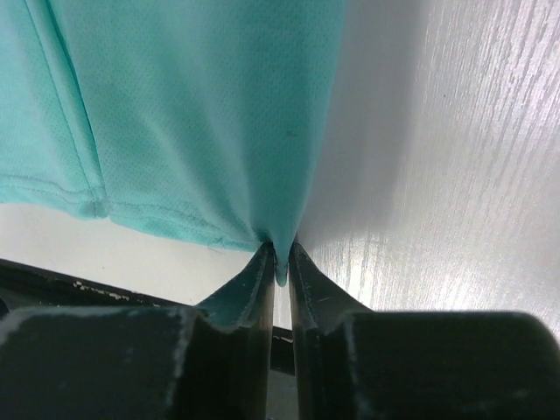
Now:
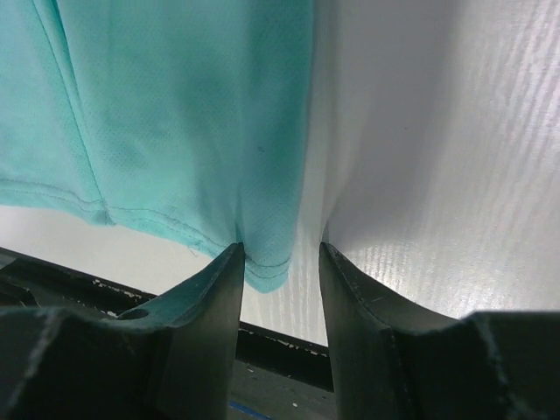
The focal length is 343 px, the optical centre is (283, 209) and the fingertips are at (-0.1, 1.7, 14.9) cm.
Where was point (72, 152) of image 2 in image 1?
[54, 135]
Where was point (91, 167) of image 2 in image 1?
[77, 152]
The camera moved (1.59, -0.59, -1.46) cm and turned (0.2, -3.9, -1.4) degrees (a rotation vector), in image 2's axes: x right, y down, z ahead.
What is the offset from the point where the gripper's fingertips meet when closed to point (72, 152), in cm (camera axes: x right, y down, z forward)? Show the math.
Match in image 1: (54, 135)
Lens distortion: small
With the camera's turn undone = (54, 135) rotated by (-0.2, 3.9, 1.4) degrees = (88, 134)
Disparity in y = 134 − 152 = -18 px
Pixels from centre = 134 − 209 = -75 px
Depth = (focal length × move down − pixels from centre × move ahead) / disparity = (343 × (-0.59) − (-75) × (-1.46)) / (-18) = (-202.37 − 109.5) / (-18) = -311.87 / (-18) = 17.3 cm
Right of the camera ≈ -10.8 cm
Down from the camera ≈ -2.9 cm
From the fingertips = (right, down, depth) − fingertips = (-10.8, -2.9, 17.3) − (-0.1, 1.7, 14.9) = (-10.7, -4.6, 2.4) cm
If I closed now, would that point be between the fingertips? no
